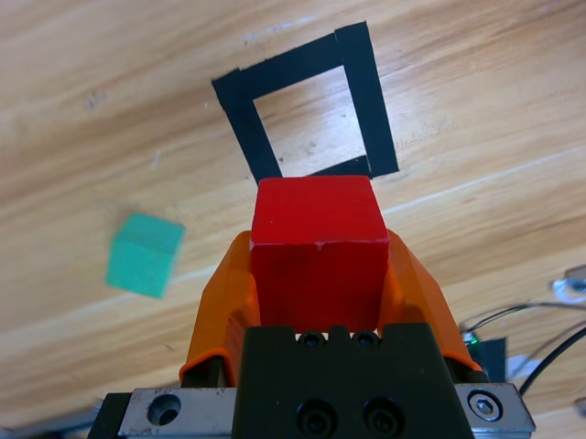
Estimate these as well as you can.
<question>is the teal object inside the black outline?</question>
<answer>No, it's outside the outline, off to the left.</answer>
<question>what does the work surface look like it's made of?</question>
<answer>wood</answer>
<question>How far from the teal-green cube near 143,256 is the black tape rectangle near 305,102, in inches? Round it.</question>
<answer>6</answer>
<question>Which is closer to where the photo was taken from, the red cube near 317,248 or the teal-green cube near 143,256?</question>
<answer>red cube</answer>
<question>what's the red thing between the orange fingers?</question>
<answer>a red cube</answer>
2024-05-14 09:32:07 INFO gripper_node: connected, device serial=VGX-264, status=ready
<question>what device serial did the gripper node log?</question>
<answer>The logged device serial is VGX-264.</answer>
